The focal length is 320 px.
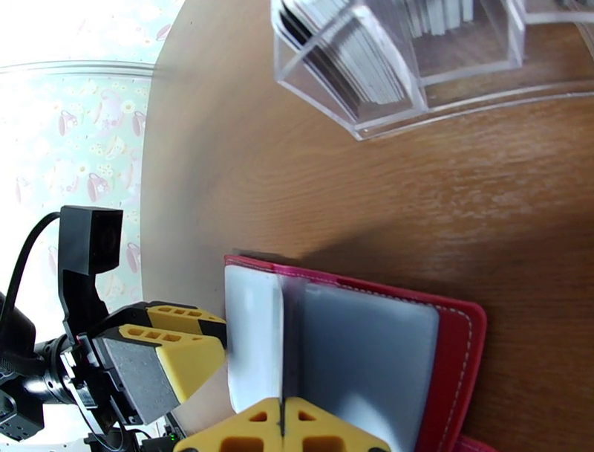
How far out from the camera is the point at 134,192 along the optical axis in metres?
0.640

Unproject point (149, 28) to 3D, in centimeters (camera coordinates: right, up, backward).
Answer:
(-30.8, 46.6, -48.8)

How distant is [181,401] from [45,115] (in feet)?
2.413

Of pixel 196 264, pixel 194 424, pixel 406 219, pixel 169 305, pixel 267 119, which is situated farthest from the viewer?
pixel 194 424

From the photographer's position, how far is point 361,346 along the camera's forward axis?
0.345 feet

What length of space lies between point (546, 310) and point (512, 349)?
15mm

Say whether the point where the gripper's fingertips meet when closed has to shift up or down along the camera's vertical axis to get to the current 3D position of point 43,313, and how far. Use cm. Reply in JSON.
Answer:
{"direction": "down", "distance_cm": 10.8}

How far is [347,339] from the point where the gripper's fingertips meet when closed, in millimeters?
31

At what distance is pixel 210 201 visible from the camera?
0.770 ft

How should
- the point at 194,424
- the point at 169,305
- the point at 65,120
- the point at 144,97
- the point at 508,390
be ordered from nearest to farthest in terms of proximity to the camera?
the point at 508,390
the point at 169,305
the point at 194,424
the point at 65,120
the point at 144,97

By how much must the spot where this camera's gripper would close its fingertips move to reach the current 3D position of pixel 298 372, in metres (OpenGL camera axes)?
(0.001, -0.008, -0.042)

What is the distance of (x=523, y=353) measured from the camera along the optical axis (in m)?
0.061

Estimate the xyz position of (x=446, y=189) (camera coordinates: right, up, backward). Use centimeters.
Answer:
(4.5, 1.6, -8.2)

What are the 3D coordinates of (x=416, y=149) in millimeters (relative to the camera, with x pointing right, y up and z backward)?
(39, 30, -90)

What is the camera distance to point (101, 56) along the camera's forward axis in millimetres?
513

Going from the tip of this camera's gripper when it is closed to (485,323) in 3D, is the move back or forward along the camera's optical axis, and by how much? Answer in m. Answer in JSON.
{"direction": "back", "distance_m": 0.019}

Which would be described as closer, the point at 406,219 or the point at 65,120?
the point at 406,219

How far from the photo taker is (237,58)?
0.661ft

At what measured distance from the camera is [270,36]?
162 mm

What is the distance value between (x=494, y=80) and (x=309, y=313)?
4.29 inches

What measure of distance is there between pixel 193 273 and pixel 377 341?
21.4cm

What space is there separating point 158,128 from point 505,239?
502mm

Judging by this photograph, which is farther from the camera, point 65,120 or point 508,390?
point 65,120

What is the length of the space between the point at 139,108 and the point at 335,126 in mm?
692

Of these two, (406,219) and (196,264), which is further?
(196,264)

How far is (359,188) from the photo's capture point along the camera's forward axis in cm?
11.2

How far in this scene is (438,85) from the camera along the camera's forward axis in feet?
0.261
